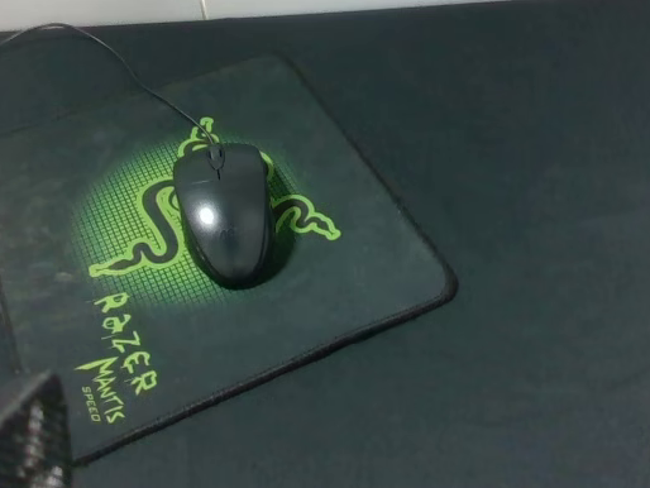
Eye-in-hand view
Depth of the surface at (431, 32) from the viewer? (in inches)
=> Its depth is about 24.1 in.
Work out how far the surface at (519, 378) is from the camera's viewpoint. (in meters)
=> It's 0.404 m away.
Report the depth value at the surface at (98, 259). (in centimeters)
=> 46.6 cm or so.
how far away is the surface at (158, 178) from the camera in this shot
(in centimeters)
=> It's roughly 50.9 cm from the lens.
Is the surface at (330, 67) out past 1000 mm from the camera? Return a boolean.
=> False
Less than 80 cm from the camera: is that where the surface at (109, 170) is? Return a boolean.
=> True
